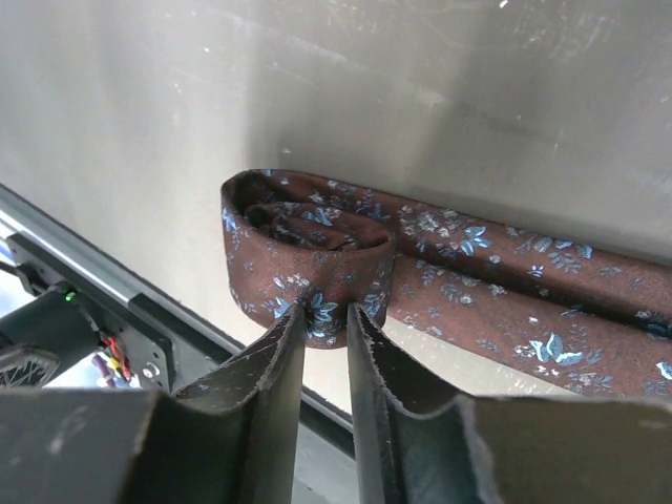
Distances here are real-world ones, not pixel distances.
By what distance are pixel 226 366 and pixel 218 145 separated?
0.13 meters

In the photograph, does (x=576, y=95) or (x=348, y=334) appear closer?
(x=576, y=95)

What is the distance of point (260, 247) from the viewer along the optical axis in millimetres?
142

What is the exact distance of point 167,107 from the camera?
19.3 centimetres

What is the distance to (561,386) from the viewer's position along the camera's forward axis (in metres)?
0.14

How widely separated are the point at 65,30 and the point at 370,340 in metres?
0.22

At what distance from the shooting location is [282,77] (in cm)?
15.3

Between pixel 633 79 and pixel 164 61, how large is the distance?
0.17 metres

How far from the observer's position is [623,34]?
0.325 feet

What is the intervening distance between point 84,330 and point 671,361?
0.37 meters

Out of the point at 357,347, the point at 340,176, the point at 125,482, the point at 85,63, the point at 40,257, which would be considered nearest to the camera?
the point at 125,482

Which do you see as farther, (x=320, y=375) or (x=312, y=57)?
(x=320, y=375)

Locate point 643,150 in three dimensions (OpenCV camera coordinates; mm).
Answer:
(82, -28, 108)

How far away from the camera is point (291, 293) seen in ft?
0.47

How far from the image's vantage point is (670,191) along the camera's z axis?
10.9 centimetres

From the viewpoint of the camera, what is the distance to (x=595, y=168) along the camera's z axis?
0.12 metres

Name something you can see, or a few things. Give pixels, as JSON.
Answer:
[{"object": "tie", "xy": [471, 264]}]

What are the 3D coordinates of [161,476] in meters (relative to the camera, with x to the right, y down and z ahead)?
(-0.014, 0.018, 0.033)
